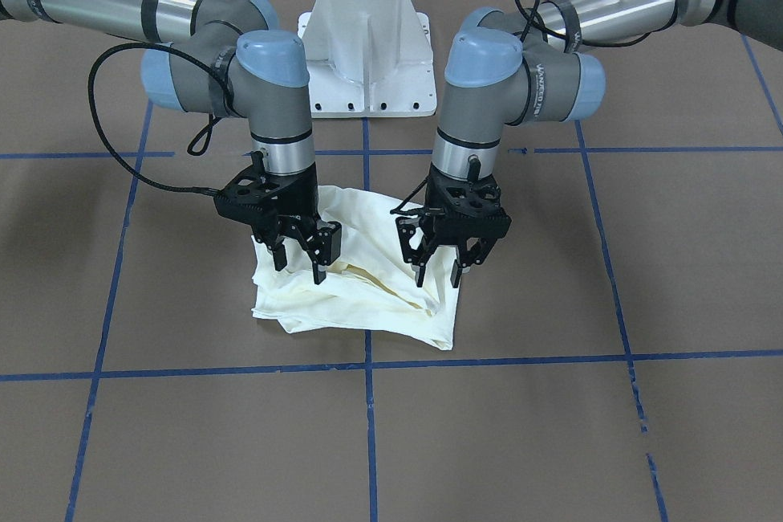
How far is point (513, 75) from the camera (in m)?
0.58
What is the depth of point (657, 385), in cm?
84.5
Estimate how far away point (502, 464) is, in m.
0.78
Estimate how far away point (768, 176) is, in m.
1.02
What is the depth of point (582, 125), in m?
1.05
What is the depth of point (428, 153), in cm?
100.7
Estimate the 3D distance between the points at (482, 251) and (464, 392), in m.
0.22
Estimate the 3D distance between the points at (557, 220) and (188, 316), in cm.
62.8
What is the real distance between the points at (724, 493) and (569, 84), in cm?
60.1
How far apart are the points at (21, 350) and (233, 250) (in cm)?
33.7
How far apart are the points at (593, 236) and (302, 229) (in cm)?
50.5
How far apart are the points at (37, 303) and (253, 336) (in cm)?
33.8
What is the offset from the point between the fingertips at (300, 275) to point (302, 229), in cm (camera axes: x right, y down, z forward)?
1.6, -5.9, -7.4
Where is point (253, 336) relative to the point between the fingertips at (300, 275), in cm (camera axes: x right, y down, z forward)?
-7.5, 9.3, 2.3
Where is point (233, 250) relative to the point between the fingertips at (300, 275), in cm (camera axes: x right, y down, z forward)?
-12.4, -4.3, 7.9
